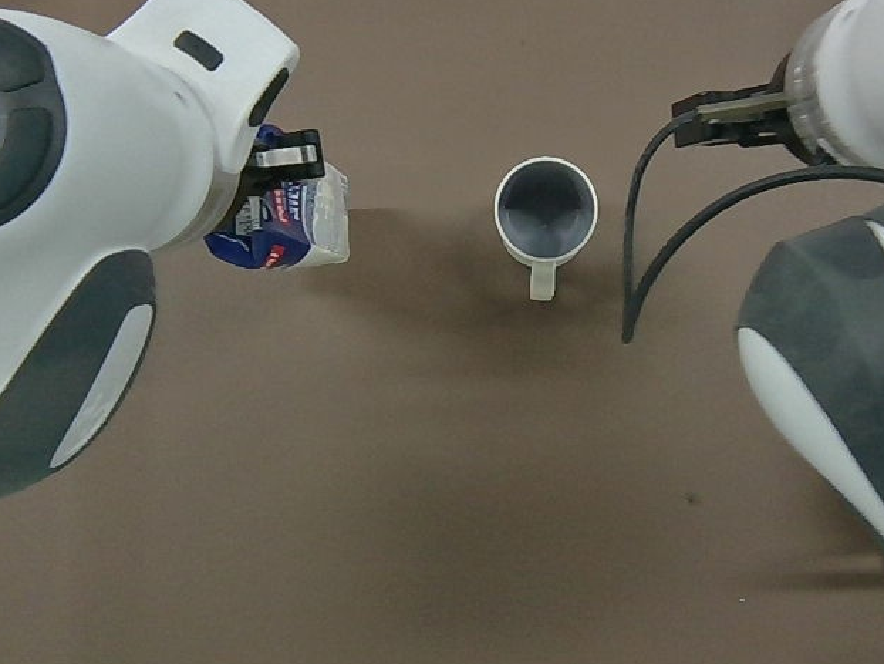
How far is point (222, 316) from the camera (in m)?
0.850
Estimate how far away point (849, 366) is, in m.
0.327
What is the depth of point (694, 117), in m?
0.556
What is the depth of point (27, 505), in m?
0.823
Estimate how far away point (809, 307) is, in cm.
33.9
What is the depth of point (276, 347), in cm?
84.9
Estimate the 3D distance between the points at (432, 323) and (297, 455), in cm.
16.3
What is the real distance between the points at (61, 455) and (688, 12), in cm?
67.8
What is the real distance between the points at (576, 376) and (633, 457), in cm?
8.5
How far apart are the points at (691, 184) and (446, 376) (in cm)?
27.4
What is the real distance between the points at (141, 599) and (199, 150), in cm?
56.5
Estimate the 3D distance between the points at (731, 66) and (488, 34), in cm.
22.1
